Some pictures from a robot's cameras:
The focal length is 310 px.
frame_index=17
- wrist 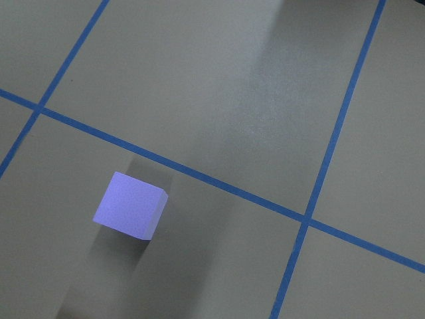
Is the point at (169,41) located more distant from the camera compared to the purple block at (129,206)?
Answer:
yep
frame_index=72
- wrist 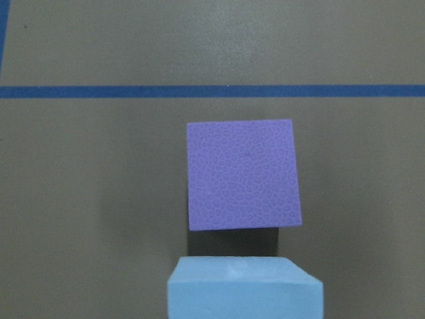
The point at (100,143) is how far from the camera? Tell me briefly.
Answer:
233 mm.
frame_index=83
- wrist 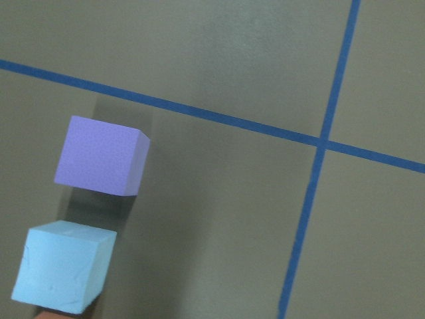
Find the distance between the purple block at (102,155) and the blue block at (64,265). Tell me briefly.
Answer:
99 mm or so.
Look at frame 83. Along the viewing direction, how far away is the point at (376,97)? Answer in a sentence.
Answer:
Its depth is about 342 mm.
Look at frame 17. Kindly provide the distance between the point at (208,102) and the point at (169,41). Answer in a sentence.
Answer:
That's roughly 116 mm.
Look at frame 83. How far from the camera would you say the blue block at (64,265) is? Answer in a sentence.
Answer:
The depth is 260 mm.
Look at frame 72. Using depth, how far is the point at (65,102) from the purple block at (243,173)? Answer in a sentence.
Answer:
They're about 158 mm apart.
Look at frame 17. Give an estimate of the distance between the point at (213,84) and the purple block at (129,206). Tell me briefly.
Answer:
Approximately 216 mm.
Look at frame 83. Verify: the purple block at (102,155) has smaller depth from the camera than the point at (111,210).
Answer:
yep
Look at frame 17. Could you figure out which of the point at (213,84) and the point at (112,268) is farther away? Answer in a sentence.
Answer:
The point at (213,84) is the farther one.
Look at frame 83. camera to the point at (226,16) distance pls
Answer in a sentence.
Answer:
I'd say 342 mm.
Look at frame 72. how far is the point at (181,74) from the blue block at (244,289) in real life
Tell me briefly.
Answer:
Approximately 171 mm.
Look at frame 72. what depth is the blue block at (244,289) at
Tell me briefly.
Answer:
128 mm from the camera.
